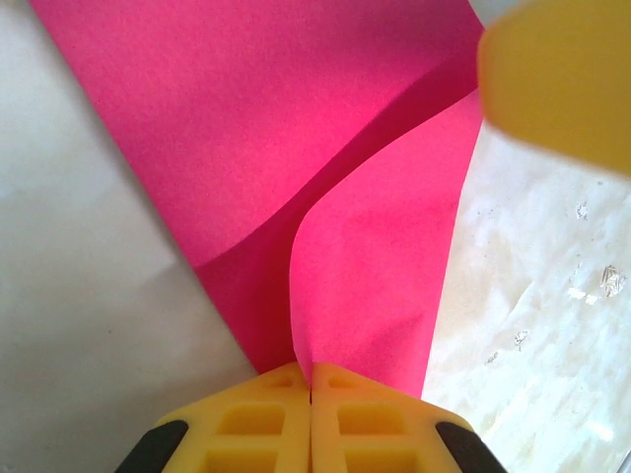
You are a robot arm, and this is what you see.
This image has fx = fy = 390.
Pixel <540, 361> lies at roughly 15 cm from the camera.
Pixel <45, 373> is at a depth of 7 cm.
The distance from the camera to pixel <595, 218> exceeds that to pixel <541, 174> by 2 cm.
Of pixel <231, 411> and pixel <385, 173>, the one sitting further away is pixel <385, 173>.
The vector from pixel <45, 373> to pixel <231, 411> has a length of 3 cm.
